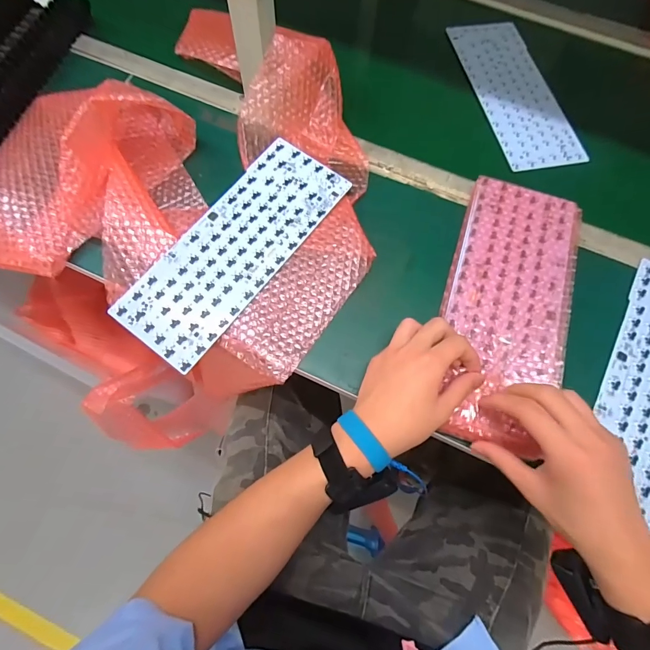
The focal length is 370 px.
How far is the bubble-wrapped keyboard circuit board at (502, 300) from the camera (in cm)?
42.2
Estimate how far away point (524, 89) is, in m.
0.58
